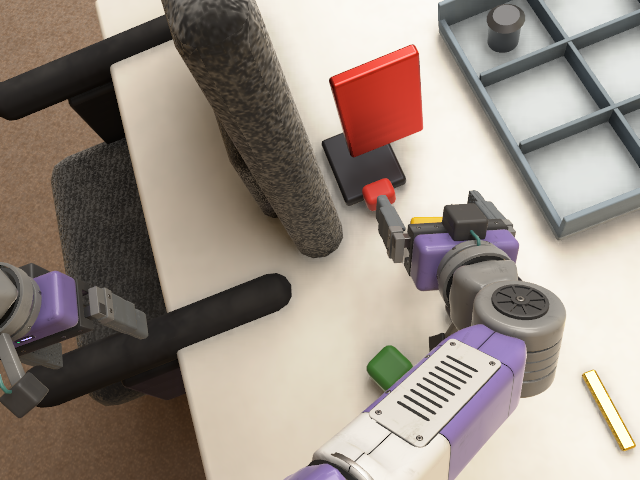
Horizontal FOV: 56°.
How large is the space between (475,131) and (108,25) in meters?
0.664

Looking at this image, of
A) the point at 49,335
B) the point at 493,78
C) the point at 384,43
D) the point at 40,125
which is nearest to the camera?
the point at 49,335

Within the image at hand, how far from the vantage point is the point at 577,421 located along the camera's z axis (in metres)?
0.679

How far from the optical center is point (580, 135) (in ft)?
2.616

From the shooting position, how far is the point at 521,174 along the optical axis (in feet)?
2.609

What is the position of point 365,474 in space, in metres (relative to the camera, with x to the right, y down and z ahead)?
(0.025, 0.130, 0.335)

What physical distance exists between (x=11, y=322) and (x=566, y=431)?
58.0cm

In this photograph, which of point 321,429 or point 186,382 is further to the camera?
point 186,382

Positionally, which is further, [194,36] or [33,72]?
[33,72]

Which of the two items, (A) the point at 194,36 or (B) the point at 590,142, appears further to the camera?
(B) the point at 590,142

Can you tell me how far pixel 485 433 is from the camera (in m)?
0.407

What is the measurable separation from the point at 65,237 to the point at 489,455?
830mm

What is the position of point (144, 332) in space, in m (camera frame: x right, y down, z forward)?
(-0.185, 0.098, 0.637)

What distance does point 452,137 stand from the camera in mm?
846

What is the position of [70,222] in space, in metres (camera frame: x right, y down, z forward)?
(-0.464, -0.033, 1.122)

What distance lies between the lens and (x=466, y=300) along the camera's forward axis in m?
0.500

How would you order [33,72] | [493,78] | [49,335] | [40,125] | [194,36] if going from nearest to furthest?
[194,36], [49,335], [493,78], [33,72], [40,125]

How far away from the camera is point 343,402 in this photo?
0.736m

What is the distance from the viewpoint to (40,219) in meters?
1.842

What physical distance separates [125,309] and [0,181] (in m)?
1.576

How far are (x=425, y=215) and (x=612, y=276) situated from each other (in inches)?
9.43

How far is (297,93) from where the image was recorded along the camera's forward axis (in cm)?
92.5

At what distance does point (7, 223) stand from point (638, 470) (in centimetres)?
180.5
